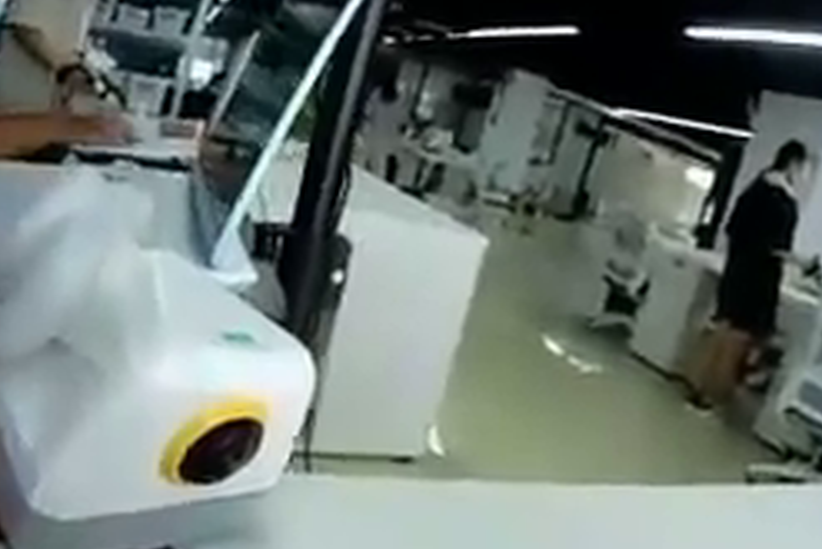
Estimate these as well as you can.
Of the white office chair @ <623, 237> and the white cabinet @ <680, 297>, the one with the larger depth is the white office chair.
